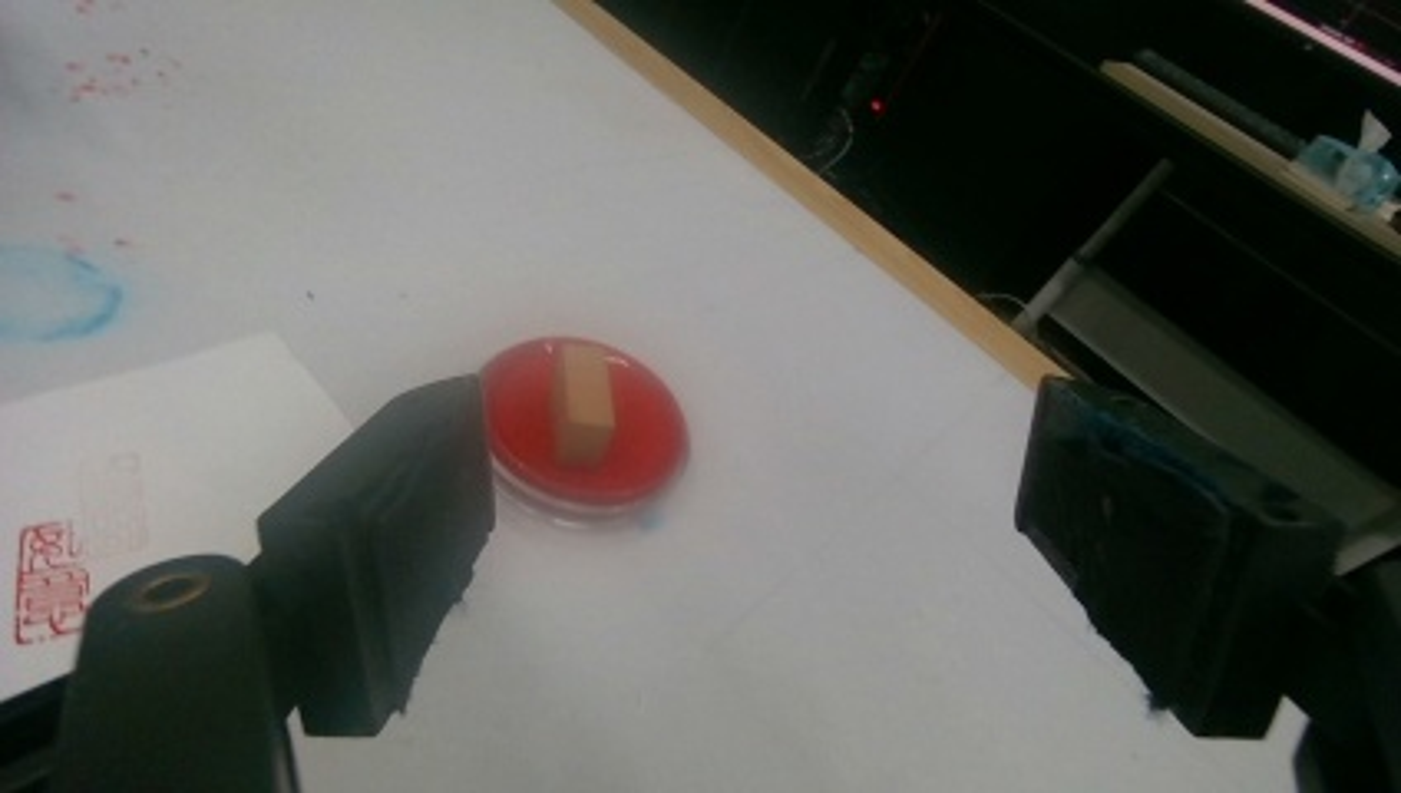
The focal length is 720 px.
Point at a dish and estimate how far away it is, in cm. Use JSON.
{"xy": [636, 454], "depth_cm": 25.1}
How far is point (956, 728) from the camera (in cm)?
23.9
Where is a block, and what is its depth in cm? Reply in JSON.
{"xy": [579, 404], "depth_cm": 22.5}
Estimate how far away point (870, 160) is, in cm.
197.9
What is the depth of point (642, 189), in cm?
41.1
